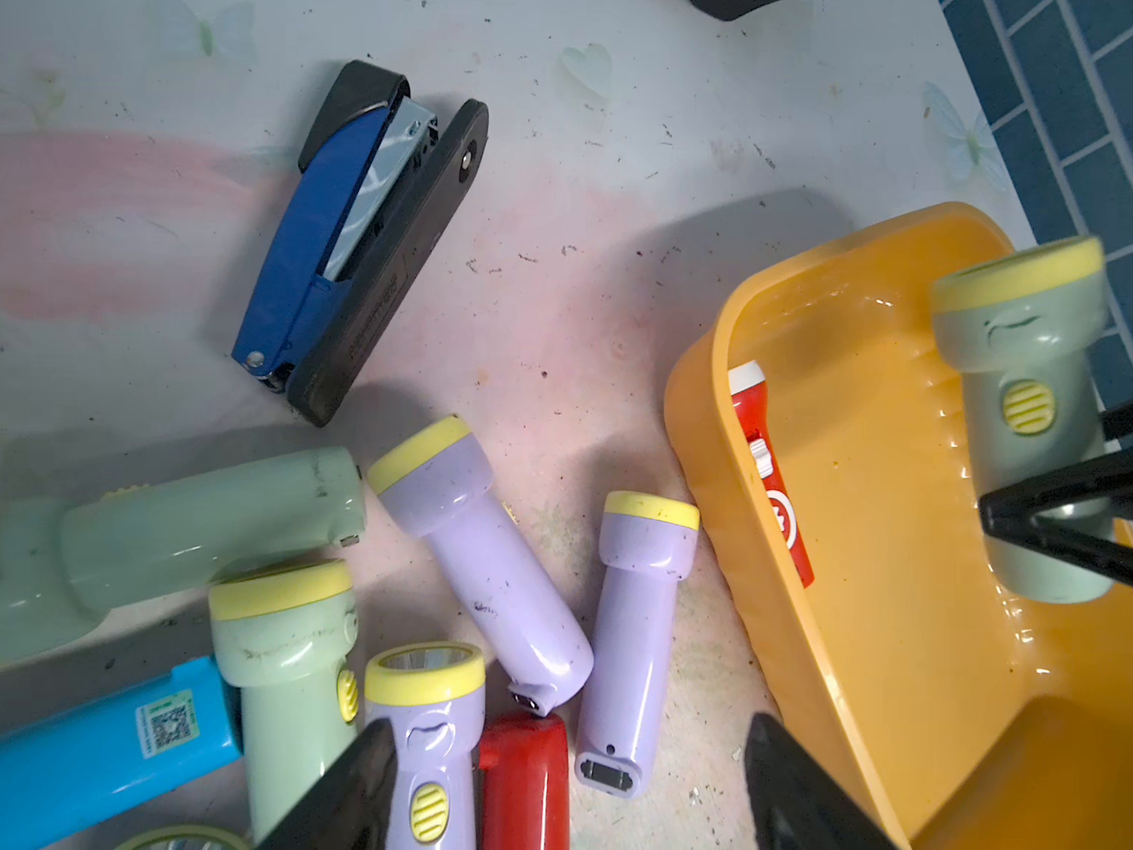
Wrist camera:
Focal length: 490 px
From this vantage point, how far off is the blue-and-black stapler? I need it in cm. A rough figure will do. 22 cm
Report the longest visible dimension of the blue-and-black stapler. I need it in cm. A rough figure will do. 14 cm
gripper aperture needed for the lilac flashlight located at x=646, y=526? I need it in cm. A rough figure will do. 3 cm
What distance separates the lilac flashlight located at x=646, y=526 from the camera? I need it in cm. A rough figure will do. 22 cm
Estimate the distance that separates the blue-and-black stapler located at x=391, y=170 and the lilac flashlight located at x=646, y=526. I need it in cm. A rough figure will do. 19 cm
